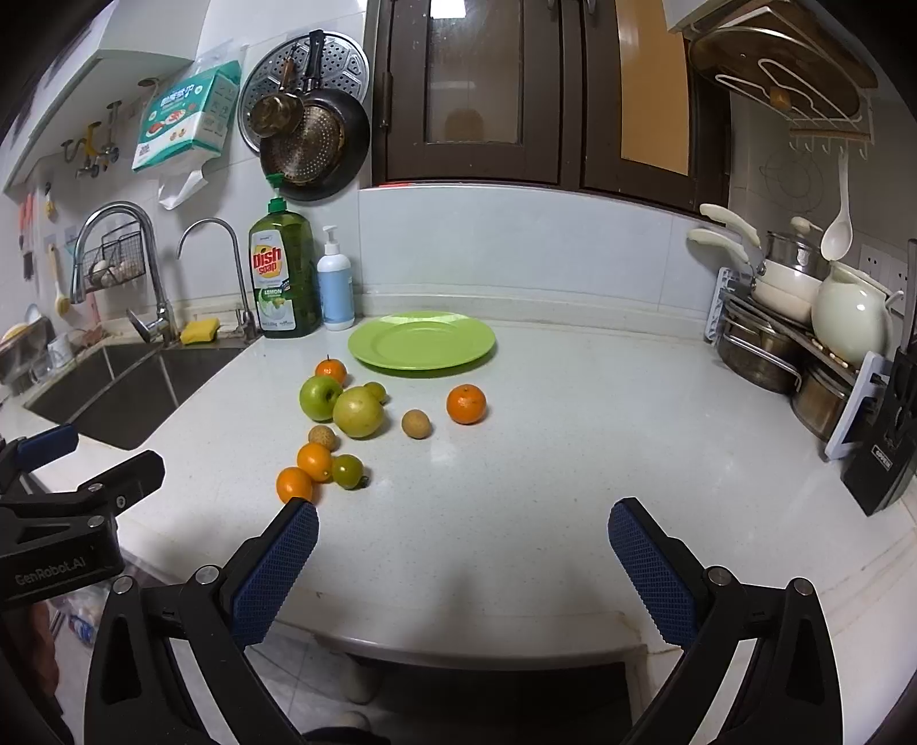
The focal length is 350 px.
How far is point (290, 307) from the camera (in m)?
0.545
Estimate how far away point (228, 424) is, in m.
0.356
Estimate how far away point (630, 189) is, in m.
0.568
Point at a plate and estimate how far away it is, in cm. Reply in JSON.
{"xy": [422, 342], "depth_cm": 54.9}
